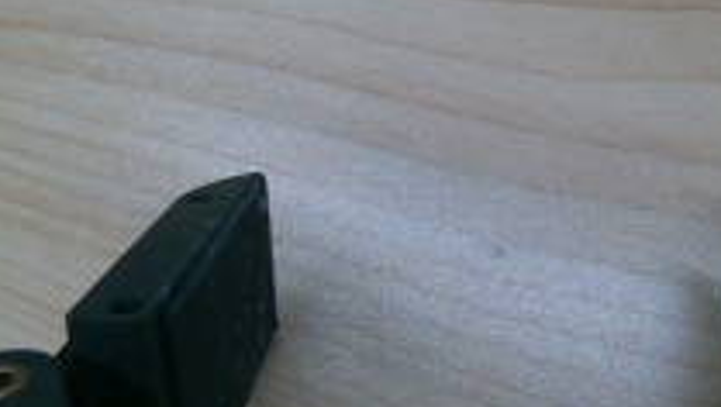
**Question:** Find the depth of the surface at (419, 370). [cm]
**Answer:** Roughly 10.1 centimeters.

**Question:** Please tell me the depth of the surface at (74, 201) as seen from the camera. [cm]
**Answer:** Its depth is about 11.9 centimeters.

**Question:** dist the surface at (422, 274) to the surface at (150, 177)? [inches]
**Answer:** I'd say 1.8 inches.

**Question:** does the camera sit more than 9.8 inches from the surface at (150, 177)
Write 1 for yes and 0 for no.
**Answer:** 0

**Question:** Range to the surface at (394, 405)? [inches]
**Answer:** It's about 3.9 inches away.

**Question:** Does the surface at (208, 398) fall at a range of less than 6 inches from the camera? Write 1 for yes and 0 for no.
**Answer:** 1

